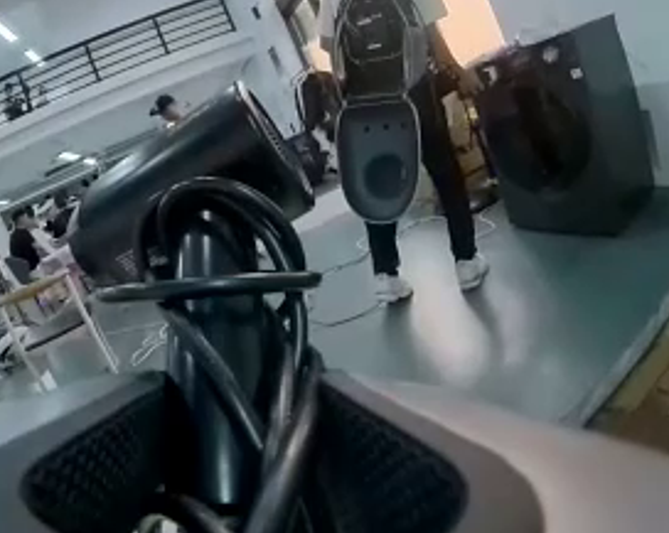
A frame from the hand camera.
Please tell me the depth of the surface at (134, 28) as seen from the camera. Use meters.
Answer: 4.599 m
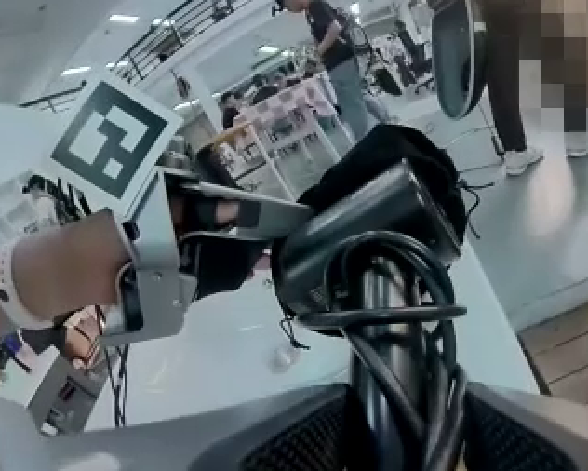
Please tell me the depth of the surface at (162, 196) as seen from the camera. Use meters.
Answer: 0.167 m
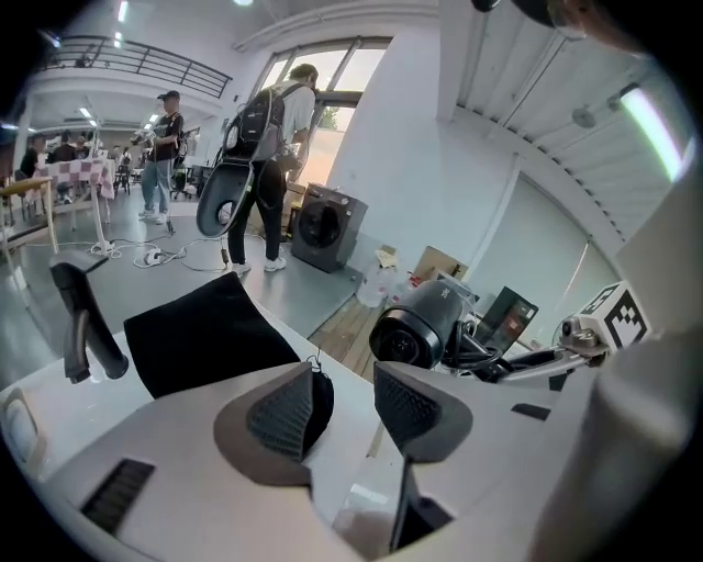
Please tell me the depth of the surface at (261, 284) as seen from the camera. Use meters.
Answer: 1.244 m
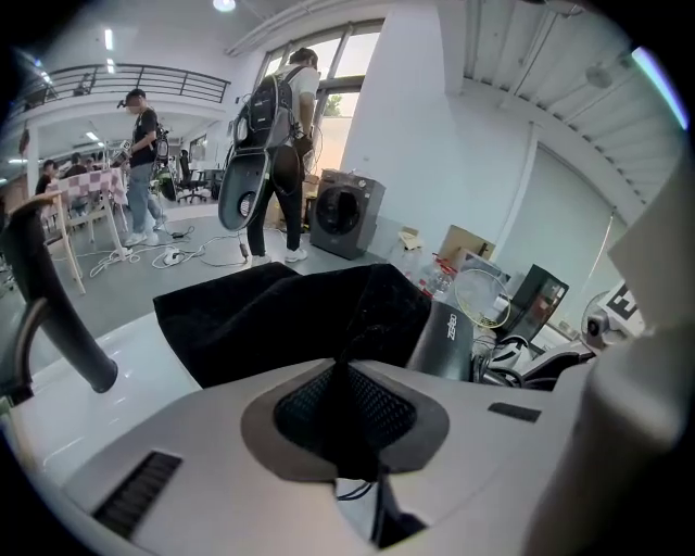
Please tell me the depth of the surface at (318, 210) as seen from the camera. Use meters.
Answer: 1.701 m
